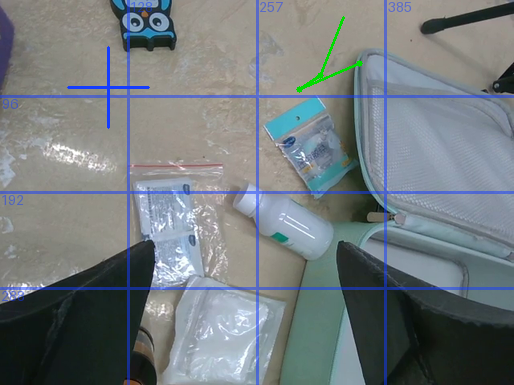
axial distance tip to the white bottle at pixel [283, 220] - 3.8 inches
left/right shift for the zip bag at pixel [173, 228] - left: 2.9 inches
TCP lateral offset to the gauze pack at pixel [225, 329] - left: 1.1 inches
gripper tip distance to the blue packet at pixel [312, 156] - 8.4 inches
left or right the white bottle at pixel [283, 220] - right
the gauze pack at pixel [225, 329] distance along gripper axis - 0.9 inches
